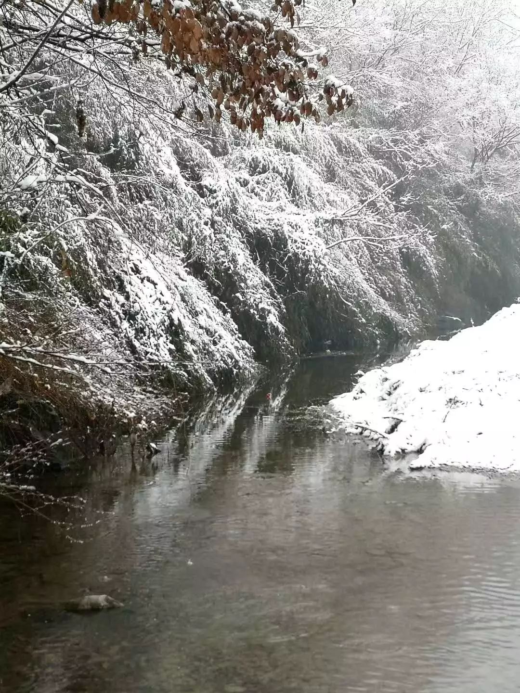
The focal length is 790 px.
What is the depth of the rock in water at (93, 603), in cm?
495.3
